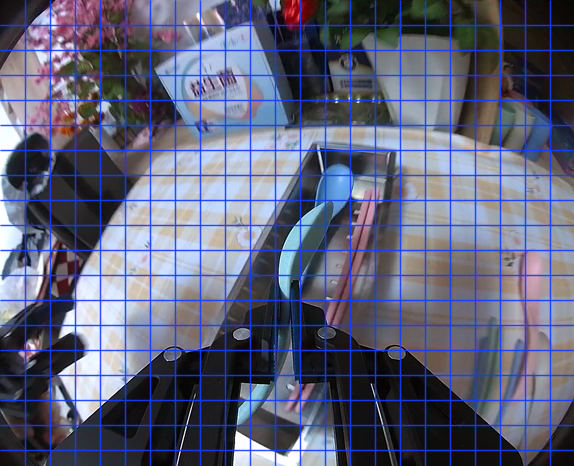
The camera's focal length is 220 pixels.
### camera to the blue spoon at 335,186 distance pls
224 millimetres

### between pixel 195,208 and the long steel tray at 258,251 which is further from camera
pixel 195,208

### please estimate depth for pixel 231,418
46 millimetres

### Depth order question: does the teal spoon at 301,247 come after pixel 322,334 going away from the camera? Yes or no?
yes

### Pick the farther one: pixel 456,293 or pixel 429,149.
pixel 429,149

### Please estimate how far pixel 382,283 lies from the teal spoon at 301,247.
92 millimetres

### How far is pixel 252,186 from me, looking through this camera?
289 millimetres

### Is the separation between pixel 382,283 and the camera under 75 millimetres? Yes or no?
no

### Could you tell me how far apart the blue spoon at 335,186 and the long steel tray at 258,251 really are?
109 millimetres

